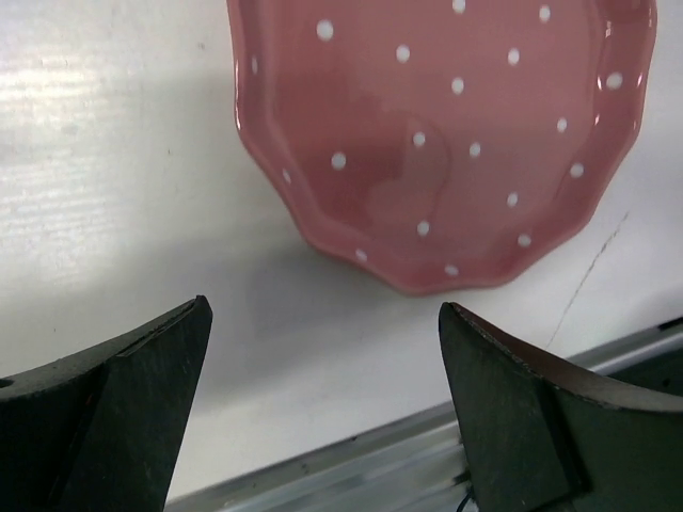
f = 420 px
Question: Taking depth into account, what's the distance between the point at (197, 258) and the point at (343, 30)? Give it in mm. Tell me briefly.
Answer: It's about 109 mm.

Question: Taking depth into account, what's the distance between the point at (69, 201) and the point at (92, 24)? Give it in mm. Tell me briefly.
Answer: It's about 64 mm.

Question: Taking depth into account, what's the distance between the point at (493, 53) and the point at (626, 115)? Give it in mm. Tell me briefly.
Answer: It's about 89 mm.

Question: Which is the more distant of the point at (197, 258) and the point at (626, 115)? Tell me briefly.
Answer: The point at (626, 115), by depth.

Question: How far is the point at (343, 30) from where the picture was taken? Give it in mm. Tell me briefly.
Answer: I'd estimate 162 mm.

Question: Give me the range from the camera to the point at (493, 53). Give it in mm. Tell me briefly.
Answer: Looks like 185 mm.

Question: Where along the depth axis is the point at (92, 24), counting from the camera? Give it in mm. Tell me briefly.
Answer: About 145 mm from the camera.

Question: Distance of the point at (368, 63) from camera < 390 mm?
Answer: yes

